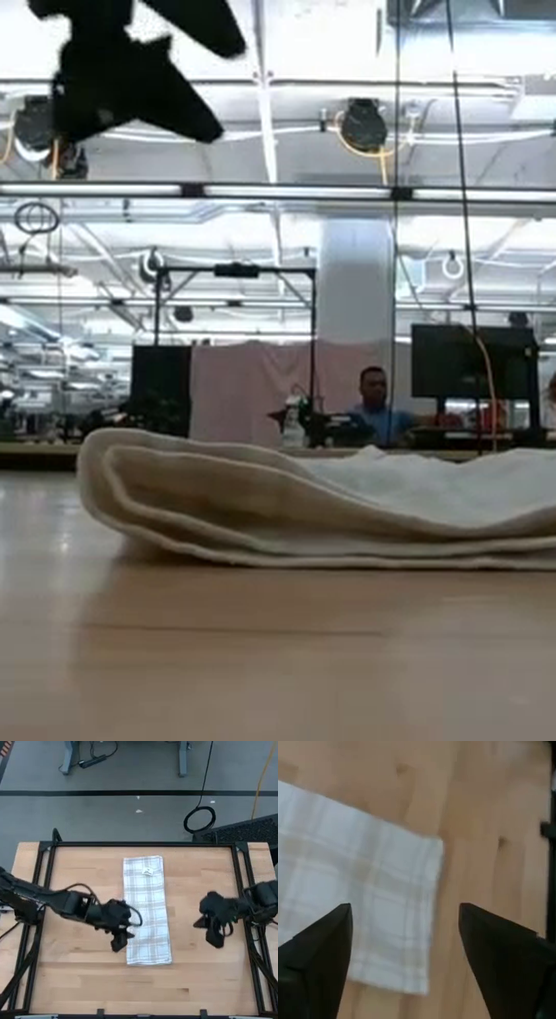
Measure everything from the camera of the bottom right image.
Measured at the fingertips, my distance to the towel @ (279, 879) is 19.3 centimetres.
